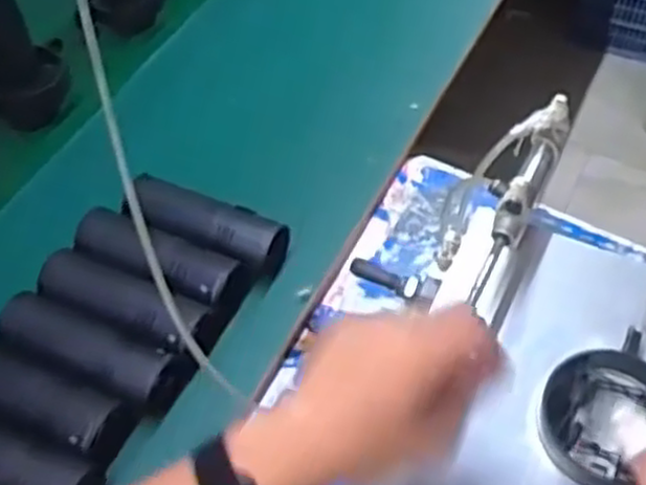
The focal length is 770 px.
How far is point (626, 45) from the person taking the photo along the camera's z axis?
2.034 meters

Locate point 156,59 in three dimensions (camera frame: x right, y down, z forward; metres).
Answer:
(-0.200, -0.223, 0.972)

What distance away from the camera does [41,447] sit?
641 mm

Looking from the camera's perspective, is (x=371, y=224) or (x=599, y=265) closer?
(x=599, y=265)

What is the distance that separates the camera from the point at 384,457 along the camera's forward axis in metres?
0.429

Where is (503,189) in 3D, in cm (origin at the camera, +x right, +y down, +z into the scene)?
(13.5, -4.0, 56.1)

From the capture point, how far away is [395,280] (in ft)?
2.224

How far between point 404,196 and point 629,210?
3.608 ft

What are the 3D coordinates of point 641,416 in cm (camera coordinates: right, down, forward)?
(19.7, 10.7, 45.4)

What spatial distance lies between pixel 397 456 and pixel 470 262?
215 millimetres

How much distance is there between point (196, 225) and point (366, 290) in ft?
0.593

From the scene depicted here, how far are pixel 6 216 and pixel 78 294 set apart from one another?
0.186m

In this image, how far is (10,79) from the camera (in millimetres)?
904

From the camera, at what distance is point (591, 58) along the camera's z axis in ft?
6.802

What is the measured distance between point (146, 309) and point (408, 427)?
35.1 cm

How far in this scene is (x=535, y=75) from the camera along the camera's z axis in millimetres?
2076

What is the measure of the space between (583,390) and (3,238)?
0.608 metres

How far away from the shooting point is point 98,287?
0.724m

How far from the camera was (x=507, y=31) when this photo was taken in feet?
6.669
